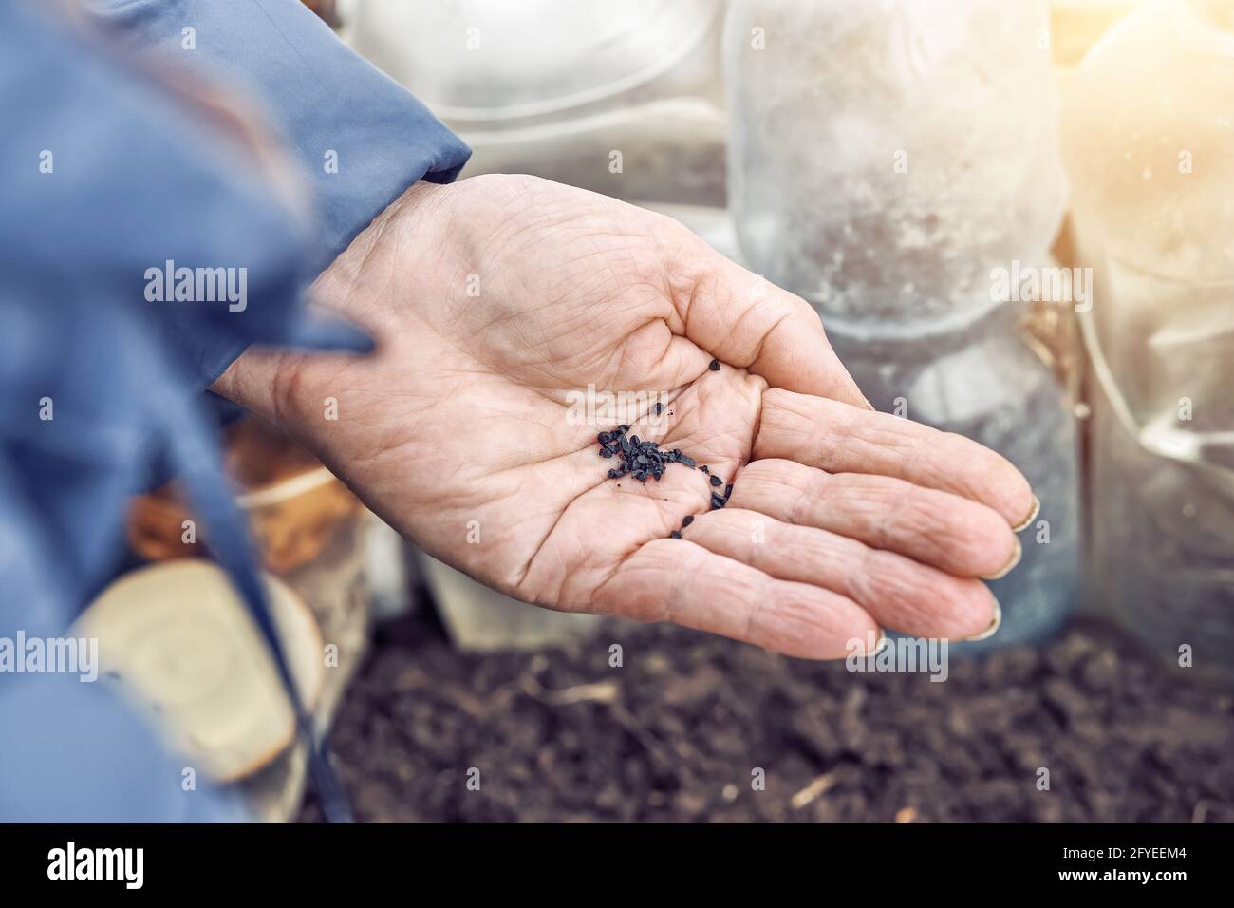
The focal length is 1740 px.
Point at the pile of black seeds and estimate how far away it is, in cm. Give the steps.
Location: (653, 463)
Edge pixels: (596, 436), (727, 500)
Span in the image = sqrt((727 - 596)^2 + (500 - 436)^2) = 146 px
Real span ≈ 3.4 cm
Depth = focal length * real span / span in the image = 1740 * 3.4 / 146 = 40.5 cm
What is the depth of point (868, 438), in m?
0.38
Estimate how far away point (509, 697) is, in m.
0.57
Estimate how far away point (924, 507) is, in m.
0.36
